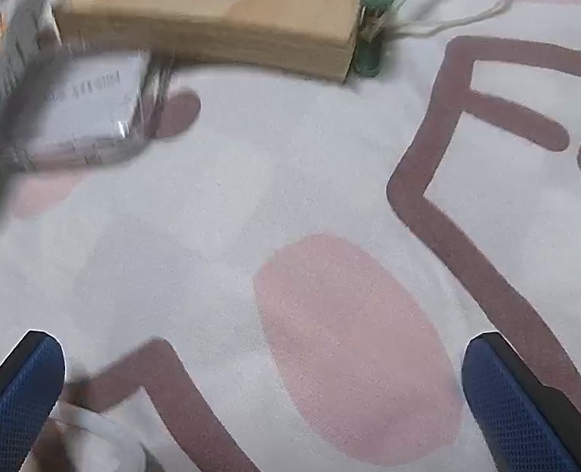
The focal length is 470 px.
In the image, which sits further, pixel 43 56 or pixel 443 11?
pixel 43 56

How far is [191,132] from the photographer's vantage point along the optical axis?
6.05 inches

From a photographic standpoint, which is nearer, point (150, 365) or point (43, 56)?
point (150, 365)

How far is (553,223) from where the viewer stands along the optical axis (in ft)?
0.40

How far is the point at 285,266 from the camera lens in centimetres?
12.6

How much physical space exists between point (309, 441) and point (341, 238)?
0.05 metres

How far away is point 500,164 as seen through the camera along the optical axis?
0.434 ft

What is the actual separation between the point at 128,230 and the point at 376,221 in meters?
0.07

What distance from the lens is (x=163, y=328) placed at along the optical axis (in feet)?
0.40

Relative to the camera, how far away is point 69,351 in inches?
4.70

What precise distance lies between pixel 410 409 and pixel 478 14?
13.8 cm

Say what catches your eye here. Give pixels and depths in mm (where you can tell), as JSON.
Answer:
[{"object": "patterned bedsheet", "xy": [491, 210], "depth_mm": 126}, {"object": "clear phone case", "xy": [79, 114]}]

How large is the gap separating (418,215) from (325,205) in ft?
0.09

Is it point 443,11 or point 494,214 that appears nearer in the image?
point 494,214

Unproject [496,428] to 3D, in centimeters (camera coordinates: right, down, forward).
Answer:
(4.5, 4.2, 9.0)

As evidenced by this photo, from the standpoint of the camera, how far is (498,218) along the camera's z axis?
0.409 ft

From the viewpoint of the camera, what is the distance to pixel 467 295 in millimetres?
116

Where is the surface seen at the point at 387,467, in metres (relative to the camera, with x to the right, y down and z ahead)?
(0.023, 0.053, 0.098)
